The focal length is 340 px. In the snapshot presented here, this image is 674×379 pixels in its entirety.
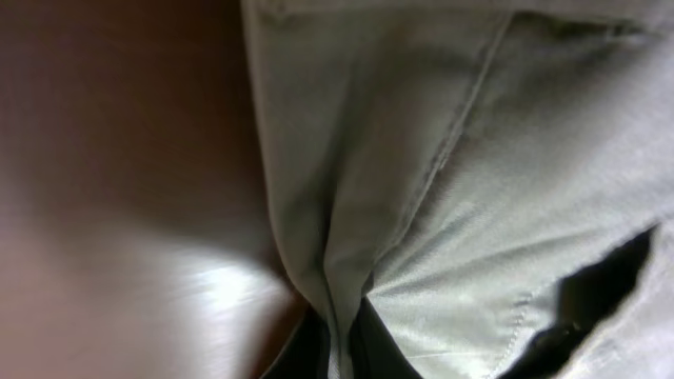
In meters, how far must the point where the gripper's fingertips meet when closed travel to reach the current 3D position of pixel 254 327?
0.03

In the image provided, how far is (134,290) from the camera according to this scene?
0.272 feet

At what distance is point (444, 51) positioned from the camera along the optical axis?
73 mm

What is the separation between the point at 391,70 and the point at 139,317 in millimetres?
88

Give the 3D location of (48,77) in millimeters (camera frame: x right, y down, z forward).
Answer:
(-46, -18, 54)

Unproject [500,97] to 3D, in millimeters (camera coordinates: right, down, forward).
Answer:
(40, -23, 86)

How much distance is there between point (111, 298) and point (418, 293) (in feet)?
0.28

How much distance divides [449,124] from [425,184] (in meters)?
0.02

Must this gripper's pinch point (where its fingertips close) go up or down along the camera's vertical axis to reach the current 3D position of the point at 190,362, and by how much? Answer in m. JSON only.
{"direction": "down", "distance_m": 0.020}

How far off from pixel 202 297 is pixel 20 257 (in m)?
0.04

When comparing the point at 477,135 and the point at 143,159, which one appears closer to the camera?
the point at 143,159

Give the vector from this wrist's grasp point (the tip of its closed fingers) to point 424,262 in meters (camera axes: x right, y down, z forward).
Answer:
(0.026, -0.013, 0.004)

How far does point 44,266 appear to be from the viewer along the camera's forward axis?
73 mm

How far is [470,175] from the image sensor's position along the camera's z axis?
0.09m

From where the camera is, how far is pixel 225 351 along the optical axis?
0.345 feet

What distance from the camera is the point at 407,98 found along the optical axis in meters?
0.08

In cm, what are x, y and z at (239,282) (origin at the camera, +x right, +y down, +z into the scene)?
(-2.5, 2.3, 8.7)

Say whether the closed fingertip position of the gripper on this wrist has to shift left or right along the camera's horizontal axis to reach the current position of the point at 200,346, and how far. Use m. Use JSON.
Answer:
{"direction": "left", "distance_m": 0.041}

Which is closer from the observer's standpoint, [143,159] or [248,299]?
[143,159]

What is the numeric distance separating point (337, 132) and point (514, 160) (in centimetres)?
5.3

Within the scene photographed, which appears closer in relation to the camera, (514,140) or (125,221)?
(125,221)

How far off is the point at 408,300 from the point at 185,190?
74 millimetres

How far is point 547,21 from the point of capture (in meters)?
0.08

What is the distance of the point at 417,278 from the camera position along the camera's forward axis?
0.337 feet

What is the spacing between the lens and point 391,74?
0.236 ft
